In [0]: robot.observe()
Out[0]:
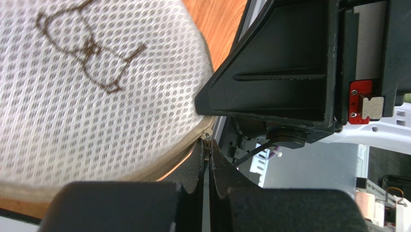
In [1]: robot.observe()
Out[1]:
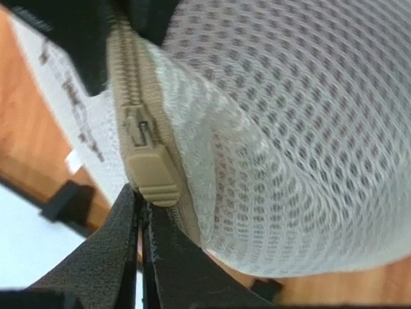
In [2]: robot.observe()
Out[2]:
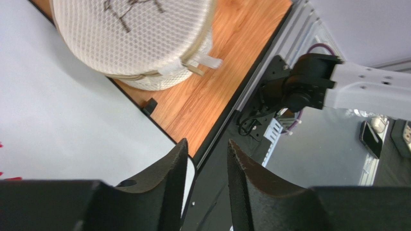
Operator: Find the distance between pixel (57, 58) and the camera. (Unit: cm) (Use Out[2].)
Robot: 23.4 centimeters
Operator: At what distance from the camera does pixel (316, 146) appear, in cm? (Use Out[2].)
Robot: 54.5 centimeters
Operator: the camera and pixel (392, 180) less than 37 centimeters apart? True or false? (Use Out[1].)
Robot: true
